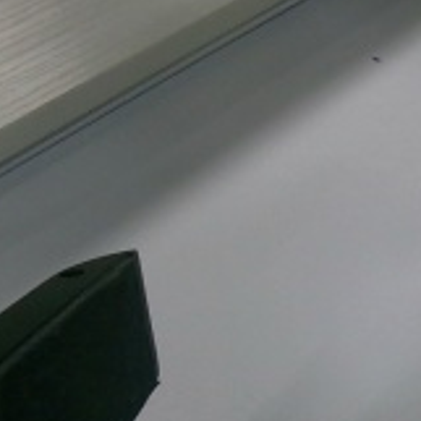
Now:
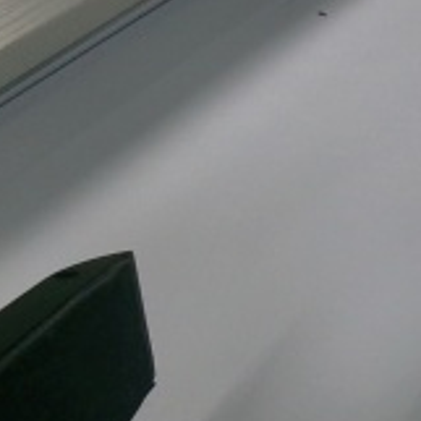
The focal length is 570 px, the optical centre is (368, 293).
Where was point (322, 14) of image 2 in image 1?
[376, 59]
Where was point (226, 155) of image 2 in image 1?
[286, 186]
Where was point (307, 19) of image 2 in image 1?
[362, 64]
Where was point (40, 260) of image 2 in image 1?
hidden
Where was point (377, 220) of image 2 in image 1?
out of view
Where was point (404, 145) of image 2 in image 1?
out of view
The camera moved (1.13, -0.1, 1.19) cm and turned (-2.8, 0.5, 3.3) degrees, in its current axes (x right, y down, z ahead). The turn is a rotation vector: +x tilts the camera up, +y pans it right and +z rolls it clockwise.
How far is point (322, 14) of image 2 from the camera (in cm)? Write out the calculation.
In image 1: (376, 59)
Lens distortion: small
Without the rotation = (376, 59) rotated by (2.8, -0.5, -3.3) degrees = (357, 26)
Disparity in x = 357 - 322 = 35 px
Pixels from centre = 357 - 368 = -11 px
Depth = (focal length * move right - pixels from centre * move ahead) / disparity = (570 * 1.13 - (-11) * 1.19) / 35 = (644.1 - (-13.09)) / 35 = 657.19 / 35 = 18.8 cm
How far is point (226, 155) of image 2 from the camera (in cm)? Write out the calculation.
In image 1: (286, 186)
Lens distortion: small
Without the rotation = (286, 186) rotated by (2.8, -0.5, -3.3) degrees = (273, 162)
Disparity in x = 273 - 226 = 47 px
Pixels from centre = 273 - 368 = -95 px
Depth = (focal length * move right - pixels from centre * move ahead) / disparity = (570 * 1.13 - (-95) * 1.19) / 47 = (644.1 - (-113.05)) / 47 = 757.15 / 47 = 16.1 cm
